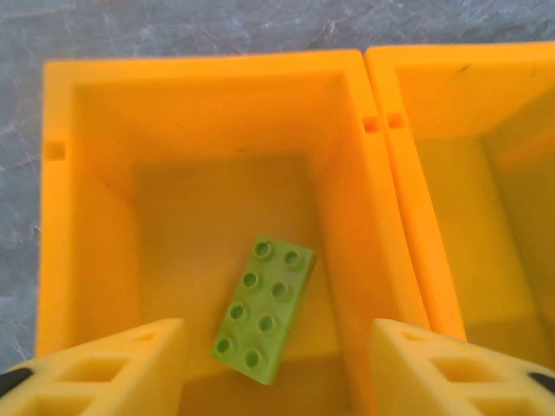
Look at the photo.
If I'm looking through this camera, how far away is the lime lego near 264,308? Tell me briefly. 15.9cm.
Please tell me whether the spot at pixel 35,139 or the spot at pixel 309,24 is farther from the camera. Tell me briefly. The spot at pixel 309,24, by depth.
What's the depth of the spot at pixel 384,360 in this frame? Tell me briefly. About 8.3cm.
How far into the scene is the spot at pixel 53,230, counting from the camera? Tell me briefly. It's about 10.4cm away.
